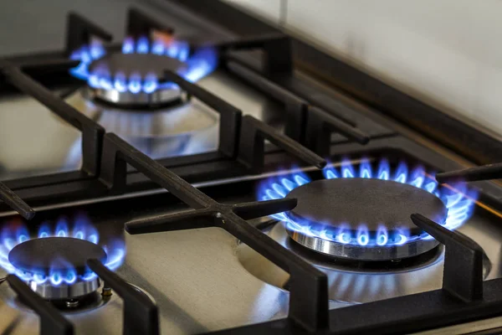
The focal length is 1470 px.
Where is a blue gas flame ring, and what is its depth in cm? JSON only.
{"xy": [383, 172], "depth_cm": 101.6}
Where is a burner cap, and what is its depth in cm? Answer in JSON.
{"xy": [364, 218], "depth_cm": 90.3}
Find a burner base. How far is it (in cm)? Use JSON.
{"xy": [363, 250], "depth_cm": 89.1}
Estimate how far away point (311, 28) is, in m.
1.292
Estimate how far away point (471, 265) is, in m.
0.839
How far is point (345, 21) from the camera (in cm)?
123.4
